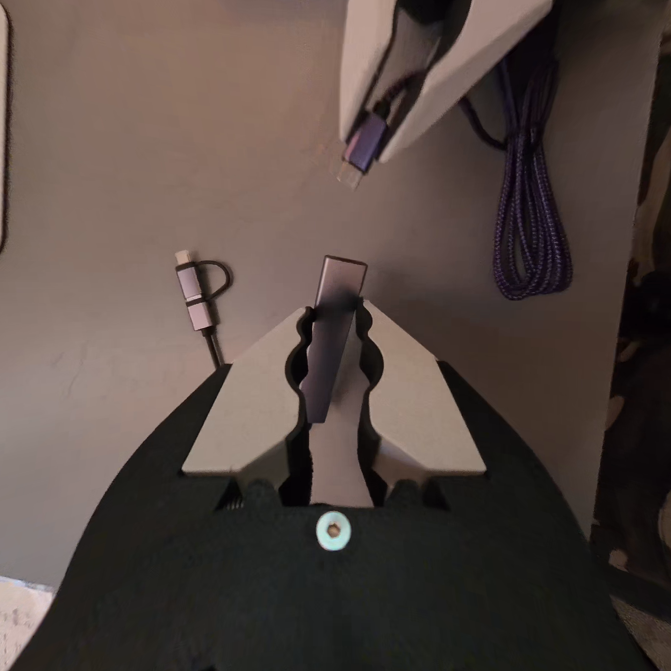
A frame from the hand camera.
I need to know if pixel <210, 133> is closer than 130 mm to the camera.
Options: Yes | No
No
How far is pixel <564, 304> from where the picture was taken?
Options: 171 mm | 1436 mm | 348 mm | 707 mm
171 mm
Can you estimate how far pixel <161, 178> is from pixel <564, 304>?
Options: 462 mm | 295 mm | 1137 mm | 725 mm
295 mm
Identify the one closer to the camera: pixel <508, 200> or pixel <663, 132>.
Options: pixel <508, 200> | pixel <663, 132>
pixel <508, 200>
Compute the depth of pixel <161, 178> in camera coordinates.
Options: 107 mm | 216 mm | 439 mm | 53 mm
216 mm
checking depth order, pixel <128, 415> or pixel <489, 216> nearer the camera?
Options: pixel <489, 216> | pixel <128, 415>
pixel <489, 216>
